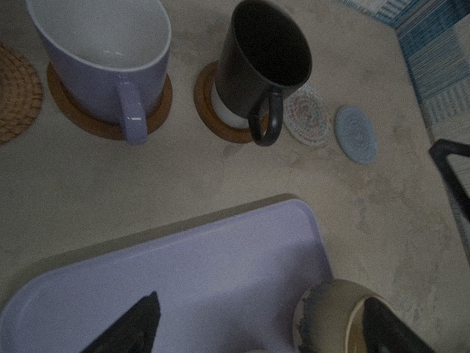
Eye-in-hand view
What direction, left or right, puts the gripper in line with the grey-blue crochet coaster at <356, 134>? Right.
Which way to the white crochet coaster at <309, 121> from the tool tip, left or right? Right.
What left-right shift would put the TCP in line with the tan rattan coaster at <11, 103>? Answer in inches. Left: 8.4 inches.
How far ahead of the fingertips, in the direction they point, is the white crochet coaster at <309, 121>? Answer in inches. Around 11.8 inches.
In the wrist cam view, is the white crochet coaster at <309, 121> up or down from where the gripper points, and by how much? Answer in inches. Up: 0.3 inches.
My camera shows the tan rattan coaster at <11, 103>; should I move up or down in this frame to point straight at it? Up.
